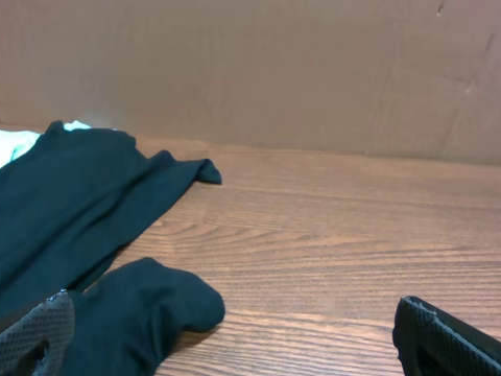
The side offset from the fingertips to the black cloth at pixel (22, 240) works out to 197 mm left.
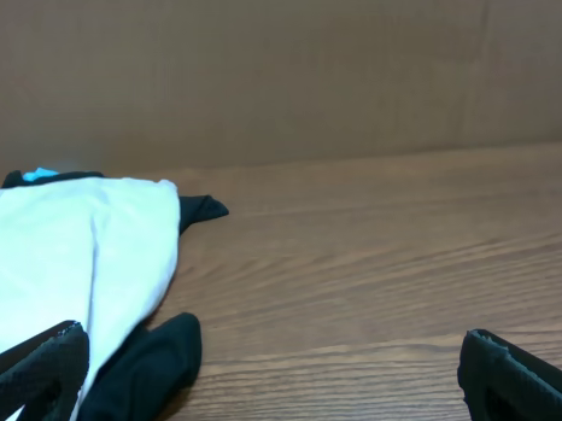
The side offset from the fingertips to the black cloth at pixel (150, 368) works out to 79 mm left.
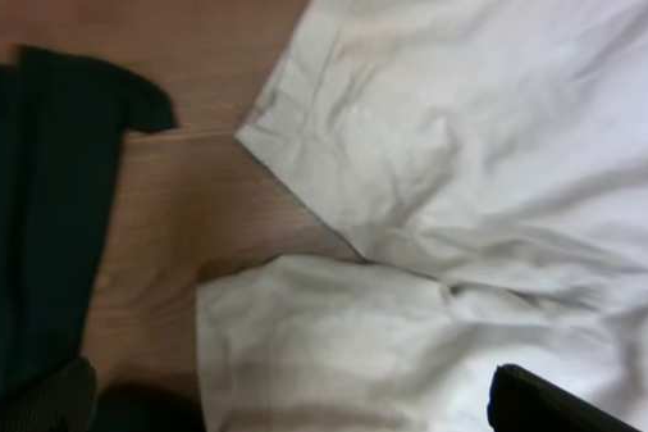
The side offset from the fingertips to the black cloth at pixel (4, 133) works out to 193 mm left.
